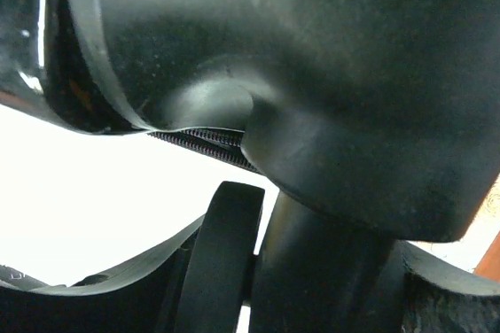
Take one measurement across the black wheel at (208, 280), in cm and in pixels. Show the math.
True size ≈ 1.4 cm
Edges: (185, 275), (243, 288)
Size in the image = √((243 − 185)² + (288 − 275)²) = 59 px
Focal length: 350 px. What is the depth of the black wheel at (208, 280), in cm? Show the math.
Depth = focal length × true size / size in the image = 350 × 1.4 / 59 = 8.3 cm
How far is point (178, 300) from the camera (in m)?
0.09
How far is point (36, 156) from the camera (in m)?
0.32
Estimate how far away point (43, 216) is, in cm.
33.6
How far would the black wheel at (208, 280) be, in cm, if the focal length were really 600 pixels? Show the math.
Depth = focal length × true size / size in the image = 600 × 1.4 / 59 = 14.2 cm
